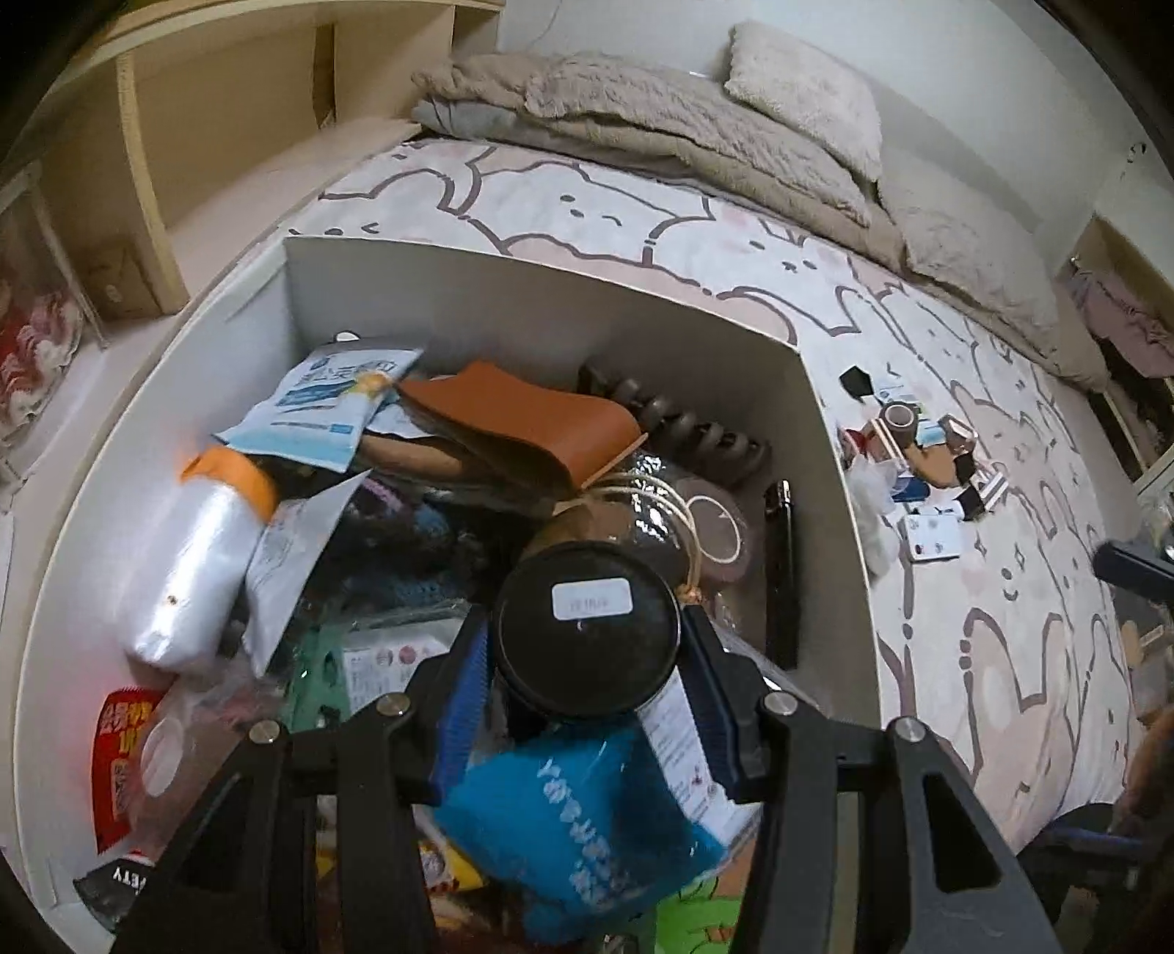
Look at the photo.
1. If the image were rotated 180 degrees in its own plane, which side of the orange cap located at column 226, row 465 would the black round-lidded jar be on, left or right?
left
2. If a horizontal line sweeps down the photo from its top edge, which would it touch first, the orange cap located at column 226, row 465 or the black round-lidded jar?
the orange cap
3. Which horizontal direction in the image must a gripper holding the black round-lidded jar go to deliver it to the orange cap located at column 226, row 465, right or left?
left
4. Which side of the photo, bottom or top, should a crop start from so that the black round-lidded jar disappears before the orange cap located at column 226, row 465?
bottom
